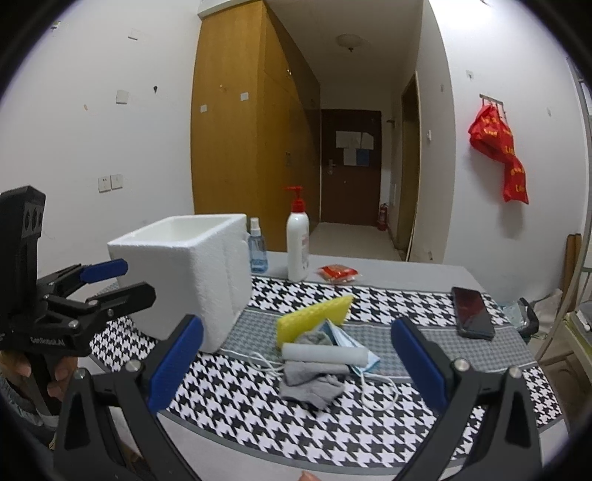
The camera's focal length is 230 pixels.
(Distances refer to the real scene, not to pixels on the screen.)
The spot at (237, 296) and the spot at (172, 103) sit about 1.64 m from each other.
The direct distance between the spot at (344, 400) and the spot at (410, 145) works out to 2.87 m.
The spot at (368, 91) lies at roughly 3.04 m from the camera.
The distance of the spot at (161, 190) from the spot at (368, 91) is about 3.63 m.
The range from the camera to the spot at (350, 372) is 0.25 m.
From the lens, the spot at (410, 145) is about 2.29 m away.
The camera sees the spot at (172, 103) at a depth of 1.20 m.
